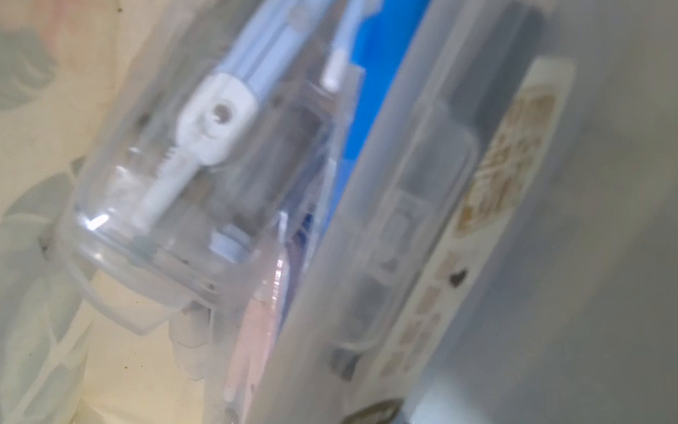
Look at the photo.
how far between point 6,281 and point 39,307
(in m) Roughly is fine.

about 0.02 m

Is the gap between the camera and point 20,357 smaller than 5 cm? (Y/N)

N

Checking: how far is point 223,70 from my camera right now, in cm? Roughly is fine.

about 9 cm

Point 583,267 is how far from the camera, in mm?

about 107 mm

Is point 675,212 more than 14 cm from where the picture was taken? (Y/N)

N

